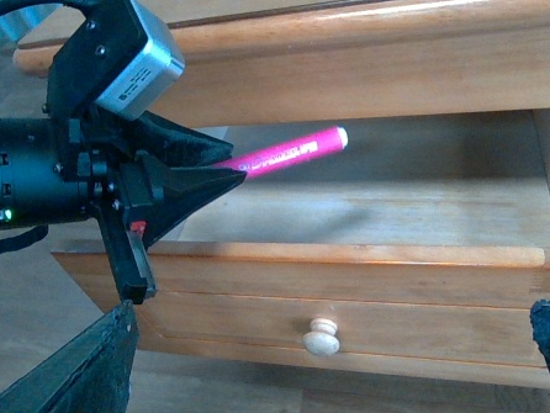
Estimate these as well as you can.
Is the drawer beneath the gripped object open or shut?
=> The drawer is open.
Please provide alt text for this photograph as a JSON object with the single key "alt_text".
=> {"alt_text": "A black robotic gripper holds a pink marker above an open wooden drawer."}
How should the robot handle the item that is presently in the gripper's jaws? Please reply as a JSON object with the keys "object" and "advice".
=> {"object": "pink marker", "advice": "Maintain a gentle but secure grip on the barrel, and lower it into the drawer before releasing it."}
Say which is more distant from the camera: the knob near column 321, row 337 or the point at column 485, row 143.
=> the point at column 485, row 143
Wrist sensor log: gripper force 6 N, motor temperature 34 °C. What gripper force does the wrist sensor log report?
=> The reported gripper force is 6 N.
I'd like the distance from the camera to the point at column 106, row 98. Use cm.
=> 22.6 centimeters
